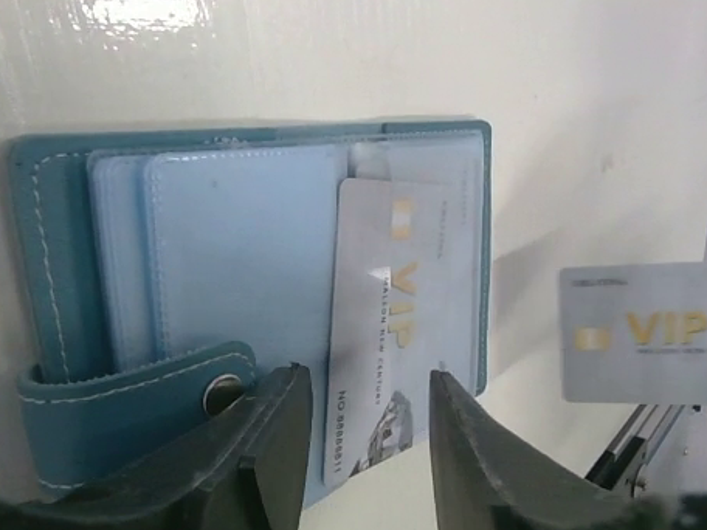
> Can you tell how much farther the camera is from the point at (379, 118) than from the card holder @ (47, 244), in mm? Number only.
67
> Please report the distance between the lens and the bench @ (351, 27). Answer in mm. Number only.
167
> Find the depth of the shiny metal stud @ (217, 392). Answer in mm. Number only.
133
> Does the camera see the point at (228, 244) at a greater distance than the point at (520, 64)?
no
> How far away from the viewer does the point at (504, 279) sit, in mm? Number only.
254
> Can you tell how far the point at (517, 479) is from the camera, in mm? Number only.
77
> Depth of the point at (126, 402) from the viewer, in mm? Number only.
117
